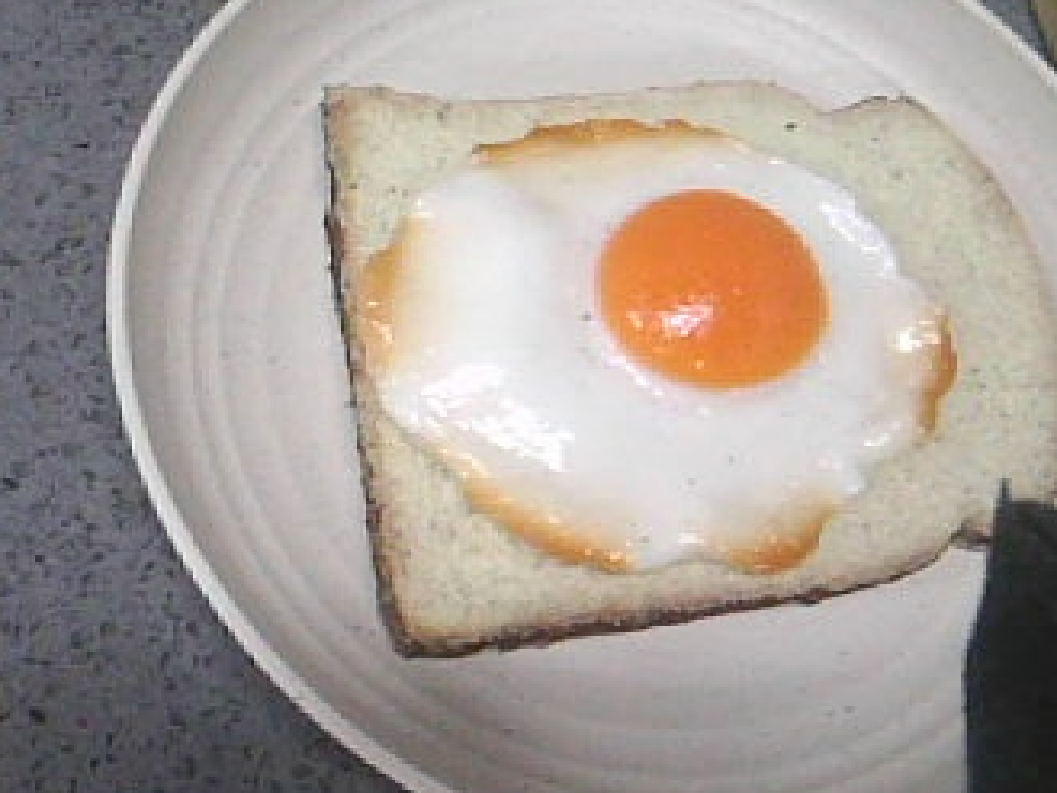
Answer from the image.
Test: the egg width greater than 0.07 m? yes
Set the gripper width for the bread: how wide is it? 0.135 m or so.
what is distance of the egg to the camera That's 0.278 m.
